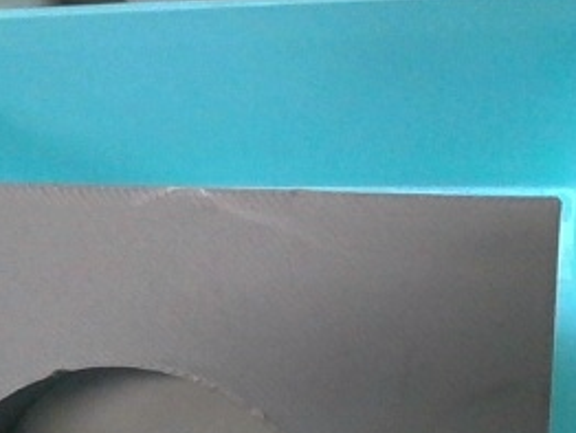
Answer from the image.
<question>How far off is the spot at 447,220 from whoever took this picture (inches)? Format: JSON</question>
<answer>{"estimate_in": 3.3}</answer>
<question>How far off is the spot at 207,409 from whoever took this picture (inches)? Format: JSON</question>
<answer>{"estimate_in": 3.9}</answer>
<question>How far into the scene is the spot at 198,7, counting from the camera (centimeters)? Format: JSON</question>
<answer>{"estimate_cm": 32.7}</answer>
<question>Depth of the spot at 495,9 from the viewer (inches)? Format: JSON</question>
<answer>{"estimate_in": 12.0}</answer>
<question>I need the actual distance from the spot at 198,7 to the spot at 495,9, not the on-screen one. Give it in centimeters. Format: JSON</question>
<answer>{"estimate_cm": 10.6}</answer>
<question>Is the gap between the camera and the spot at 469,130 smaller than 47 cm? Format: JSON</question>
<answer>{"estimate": true}</answer>
